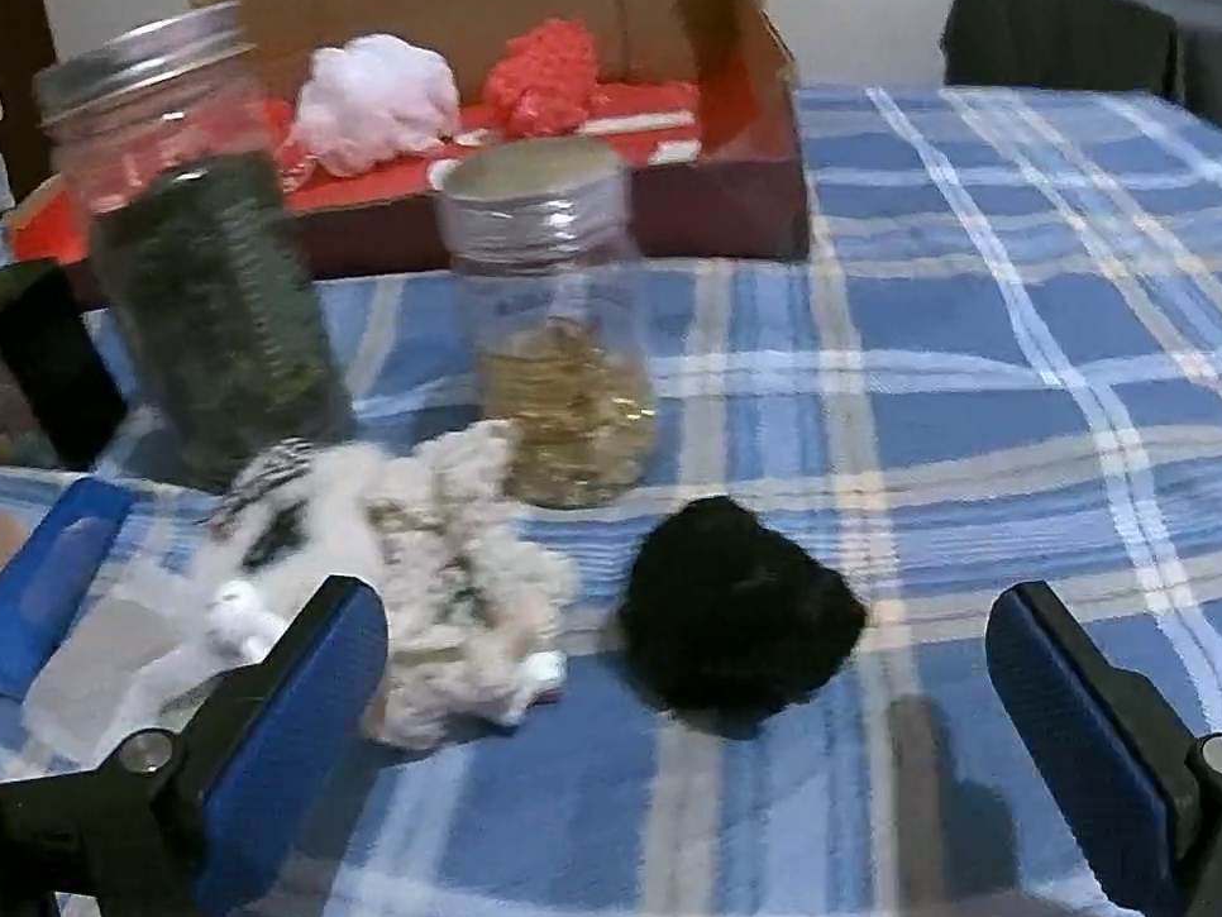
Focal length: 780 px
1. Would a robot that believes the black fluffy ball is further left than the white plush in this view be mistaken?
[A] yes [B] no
A
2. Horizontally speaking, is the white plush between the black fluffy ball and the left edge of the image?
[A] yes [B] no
A
